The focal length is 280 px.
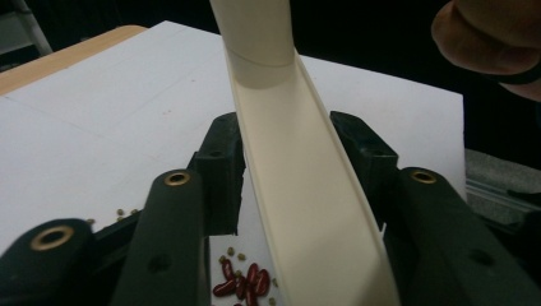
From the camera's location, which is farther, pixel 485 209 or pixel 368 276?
pixel 485 209

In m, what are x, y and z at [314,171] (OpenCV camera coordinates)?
(0.014, 0.006, 0.086)

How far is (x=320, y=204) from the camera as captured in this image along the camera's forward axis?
7.9 centimetres

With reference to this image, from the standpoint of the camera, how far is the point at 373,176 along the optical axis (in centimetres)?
8.5

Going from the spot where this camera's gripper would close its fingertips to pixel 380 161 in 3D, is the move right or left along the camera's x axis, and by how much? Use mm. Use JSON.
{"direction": "right", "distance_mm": 29}

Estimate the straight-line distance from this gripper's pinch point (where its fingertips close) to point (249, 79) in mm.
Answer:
29

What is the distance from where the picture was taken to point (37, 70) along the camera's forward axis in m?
0.40

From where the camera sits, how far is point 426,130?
1.040 ft

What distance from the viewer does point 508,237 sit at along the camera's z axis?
0.226 feet

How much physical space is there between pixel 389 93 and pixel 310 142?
0.33 m

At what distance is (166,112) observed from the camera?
1.031 feet

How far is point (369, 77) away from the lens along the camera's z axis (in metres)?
0.40

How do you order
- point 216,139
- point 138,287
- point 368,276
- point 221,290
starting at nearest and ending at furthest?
1. point 138,287
2. point 368,276
3. point 216,139
4. point 221,290

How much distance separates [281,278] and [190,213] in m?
0.03

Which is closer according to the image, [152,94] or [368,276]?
[368,276]

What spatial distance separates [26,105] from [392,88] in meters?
0.45

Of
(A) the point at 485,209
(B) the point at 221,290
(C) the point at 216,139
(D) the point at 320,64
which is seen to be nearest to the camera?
(C) the point at 216,139

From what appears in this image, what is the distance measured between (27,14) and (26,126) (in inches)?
59.79

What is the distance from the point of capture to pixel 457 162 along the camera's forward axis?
28.1 cm

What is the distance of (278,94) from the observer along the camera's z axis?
0.11 metres

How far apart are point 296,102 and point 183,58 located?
1.189 ft

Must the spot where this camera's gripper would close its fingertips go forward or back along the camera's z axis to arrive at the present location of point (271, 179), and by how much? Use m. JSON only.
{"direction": "back", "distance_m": 0.022}

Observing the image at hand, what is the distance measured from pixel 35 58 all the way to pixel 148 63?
1603 mm

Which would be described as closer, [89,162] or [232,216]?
[232,216]

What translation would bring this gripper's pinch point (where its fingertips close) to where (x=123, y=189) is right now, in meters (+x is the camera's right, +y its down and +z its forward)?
(-0.130, 0.035, 0.126)

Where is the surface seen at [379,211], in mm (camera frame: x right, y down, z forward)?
(34, 18, 87)

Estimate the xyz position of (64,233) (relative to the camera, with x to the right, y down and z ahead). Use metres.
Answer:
(-0.046, 0.018, 0.061)
